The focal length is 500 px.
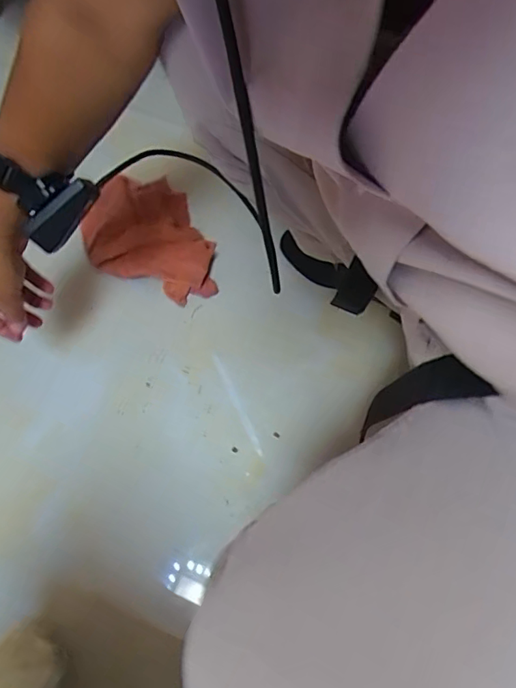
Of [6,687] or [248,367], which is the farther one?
[248,367]

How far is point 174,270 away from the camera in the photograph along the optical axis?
0.671 m

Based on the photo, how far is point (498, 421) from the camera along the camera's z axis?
11.87 inches

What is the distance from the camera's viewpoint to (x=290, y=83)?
7.41 inches

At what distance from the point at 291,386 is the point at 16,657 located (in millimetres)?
401

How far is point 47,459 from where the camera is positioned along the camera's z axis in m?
0.619

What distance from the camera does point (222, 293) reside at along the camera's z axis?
0.683 m

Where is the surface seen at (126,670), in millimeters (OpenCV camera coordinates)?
(-150, 373, 576)

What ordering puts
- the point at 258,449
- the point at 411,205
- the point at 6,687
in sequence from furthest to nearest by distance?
the point at 258,449, the point at 6,687, the point at 411,205

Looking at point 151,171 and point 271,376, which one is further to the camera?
point 151,171

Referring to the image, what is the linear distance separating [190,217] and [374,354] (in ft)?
1.045

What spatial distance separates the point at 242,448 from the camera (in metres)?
0.613

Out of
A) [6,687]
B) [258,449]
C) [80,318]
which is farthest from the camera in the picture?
[80,318]

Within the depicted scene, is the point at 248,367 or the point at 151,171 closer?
the point at 248,367

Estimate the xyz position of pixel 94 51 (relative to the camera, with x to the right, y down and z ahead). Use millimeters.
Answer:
(-114, -203, 350)

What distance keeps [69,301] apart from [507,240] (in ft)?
1.989

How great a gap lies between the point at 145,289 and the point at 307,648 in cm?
55.8

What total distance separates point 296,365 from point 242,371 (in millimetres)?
71

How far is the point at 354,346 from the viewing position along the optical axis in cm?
64.9

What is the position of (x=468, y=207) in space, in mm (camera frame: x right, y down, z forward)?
(69, -45, 166)

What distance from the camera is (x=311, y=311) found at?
666 mm

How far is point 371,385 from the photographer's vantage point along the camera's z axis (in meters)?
0.628

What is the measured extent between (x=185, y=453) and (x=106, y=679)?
0.847 ft
